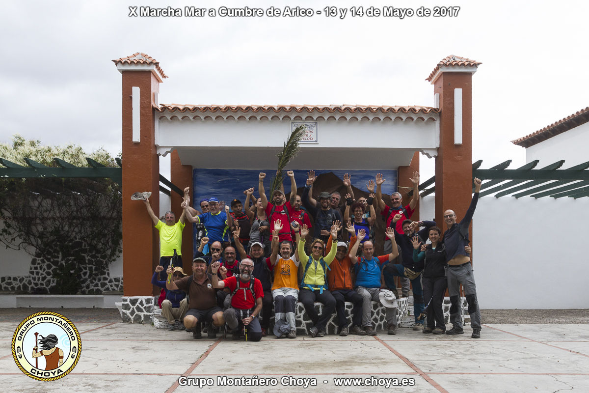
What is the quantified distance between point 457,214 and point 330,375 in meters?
4.86

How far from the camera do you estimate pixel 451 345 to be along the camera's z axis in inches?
259

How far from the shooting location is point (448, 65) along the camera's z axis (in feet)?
29.0

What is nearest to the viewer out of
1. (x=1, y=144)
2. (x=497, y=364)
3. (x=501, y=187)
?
(x=497, y=364)

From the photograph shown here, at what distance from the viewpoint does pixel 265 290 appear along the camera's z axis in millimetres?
7332

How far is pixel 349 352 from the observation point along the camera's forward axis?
5.96 metres

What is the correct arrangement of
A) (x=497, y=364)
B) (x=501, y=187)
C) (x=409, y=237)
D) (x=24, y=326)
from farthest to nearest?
(x=501, y=187)
(x=409, y=237)
(x=497, y=364)
(x=24, y=326)

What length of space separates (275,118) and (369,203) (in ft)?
7.40

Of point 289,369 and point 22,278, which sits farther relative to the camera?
point 22,278

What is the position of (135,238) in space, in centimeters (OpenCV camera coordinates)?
(-274, 73, 866)

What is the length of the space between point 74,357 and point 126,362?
619 mm

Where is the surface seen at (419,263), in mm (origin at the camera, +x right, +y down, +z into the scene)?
(1914, 1027, 7719)

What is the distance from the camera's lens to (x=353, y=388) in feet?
14.5

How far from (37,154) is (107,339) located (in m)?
7.28

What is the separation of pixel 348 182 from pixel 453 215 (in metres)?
2.02

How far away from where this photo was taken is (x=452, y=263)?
7.44 meters

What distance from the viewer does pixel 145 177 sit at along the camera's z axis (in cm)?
875

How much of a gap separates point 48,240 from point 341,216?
6936 millimetres

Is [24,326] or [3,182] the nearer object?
[24,326]

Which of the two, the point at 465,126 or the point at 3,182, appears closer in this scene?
the point at 465,126

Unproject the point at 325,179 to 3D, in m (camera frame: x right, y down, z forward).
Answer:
(0.70, -0.39, 11.28)

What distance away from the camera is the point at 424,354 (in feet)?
19.3

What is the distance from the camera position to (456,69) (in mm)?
8875
